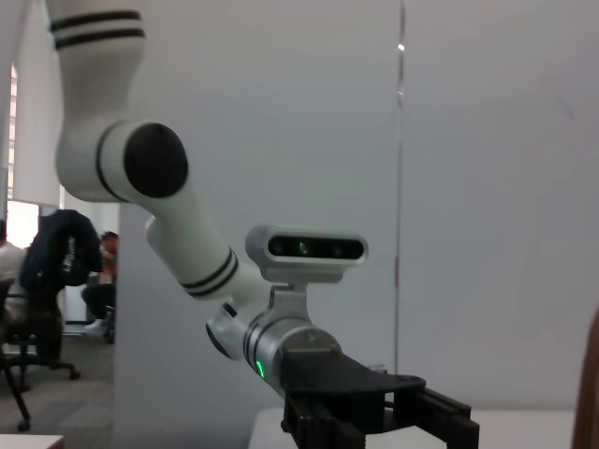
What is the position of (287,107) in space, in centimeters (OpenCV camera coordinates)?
(-2.6, -17.1, 81.4)

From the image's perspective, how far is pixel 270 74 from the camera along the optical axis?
81.5 cm

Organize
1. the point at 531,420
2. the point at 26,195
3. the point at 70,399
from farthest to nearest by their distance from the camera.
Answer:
the point at 26,195
the point at 70,399
the point at 531,420

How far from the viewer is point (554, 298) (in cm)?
79.6

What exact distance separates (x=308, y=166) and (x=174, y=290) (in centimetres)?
26.0

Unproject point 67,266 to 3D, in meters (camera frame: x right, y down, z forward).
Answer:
(-1.236, 0.209, 2.969)

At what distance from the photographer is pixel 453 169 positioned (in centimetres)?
80.5

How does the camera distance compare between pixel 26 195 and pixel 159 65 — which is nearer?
pixel 159 65

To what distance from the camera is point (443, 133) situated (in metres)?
0.807

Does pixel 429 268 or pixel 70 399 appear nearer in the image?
pixel 429 268

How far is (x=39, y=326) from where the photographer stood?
3.104 metres

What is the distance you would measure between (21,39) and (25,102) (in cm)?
42.1

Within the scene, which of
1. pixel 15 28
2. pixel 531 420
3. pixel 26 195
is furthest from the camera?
pixel 26 195

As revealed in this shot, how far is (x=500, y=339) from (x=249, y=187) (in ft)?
1.356

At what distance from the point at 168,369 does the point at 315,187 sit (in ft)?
1.090

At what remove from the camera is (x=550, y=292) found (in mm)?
797

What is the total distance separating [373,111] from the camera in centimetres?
81.1

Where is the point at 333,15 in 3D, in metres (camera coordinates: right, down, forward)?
(0.040, -0.301, 0.814)

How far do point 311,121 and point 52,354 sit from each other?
10.044 ft

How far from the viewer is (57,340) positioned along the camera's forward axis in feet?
10.818

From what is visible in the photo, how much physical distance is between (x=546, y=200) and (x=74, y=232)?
2.632 m

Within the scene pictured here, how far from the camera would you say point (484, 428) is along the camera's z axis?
72.5 centimetres

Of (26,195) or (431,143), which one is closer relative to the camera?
(431,143)
